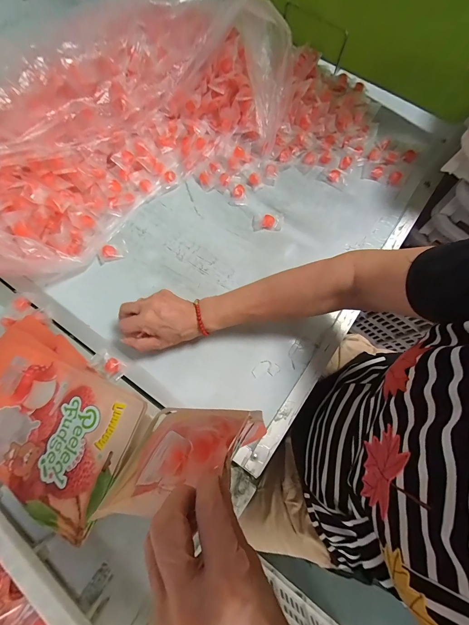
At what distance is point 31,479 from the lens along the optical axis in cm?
33.0

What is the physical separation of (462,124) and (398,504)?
691 millimetres

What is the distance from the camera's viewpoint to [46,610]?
0.28 metres

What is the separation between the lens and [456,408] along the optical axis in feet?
0.68

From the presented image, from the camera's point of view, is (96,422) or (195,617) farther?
(96,422)

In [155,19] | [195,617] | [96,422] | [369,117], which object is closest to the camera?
[195,617]

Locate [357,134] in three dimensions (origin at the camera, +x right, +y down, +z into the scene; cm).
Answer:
(25.5, -37.0, 55.5)

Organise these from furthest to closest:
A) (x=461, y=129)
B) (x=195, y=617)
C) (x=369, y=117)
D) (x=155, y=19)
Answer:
(x=369, y=117) → (x=461, y=129) → (x=155, y=19) → (x=195, y=617)

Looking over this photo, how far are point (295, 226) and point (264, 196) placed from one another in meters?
0.09

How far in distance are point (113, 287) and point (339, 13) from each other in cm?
65.8

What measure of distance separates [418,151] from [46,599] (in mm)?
921

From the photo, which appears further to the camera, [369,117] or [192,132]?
[369,117]

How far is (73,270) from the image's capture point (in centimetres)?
44.1

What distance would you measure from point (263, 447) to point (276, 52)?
648 millimetres

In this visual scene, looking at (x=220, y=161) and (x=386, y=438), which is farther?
(x=220, y=161)

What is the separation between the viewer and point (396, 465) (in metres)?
0.24

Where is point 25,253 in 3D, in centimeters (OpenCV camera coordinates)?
(-31.1, -8.7, 39.7)

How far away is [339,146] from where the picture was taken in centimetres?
55.1

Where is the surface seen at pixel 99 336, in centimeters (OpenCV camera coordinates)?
(-21.3, 3.8, 42.2)

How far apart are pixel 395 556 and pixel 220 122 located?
67.1 centimetres

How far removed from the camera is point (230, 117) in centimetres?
52.1

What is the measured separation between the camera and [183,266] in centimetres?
46.1

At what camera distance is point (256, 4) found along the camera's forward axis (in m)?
0.43
